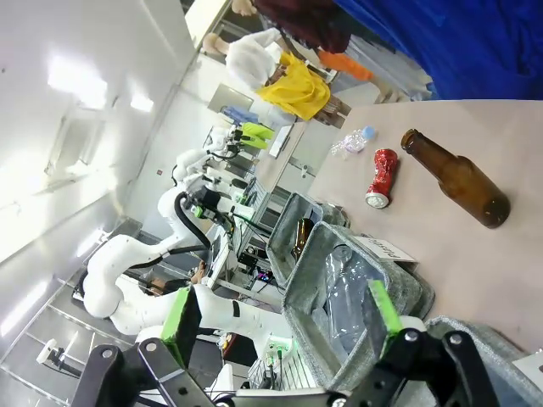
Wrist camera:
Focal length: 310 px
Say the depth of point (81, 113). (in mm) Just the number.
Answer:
2707
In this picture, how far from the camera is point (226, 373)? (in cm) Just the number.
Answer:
111
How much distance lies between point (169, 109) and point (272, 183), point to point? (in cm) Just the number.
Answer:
387
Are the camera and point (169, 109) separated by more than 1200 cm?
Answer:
no
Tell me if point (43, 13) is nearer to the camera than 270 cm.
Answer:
yes
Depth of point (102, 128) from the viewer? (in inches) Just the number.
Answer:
131
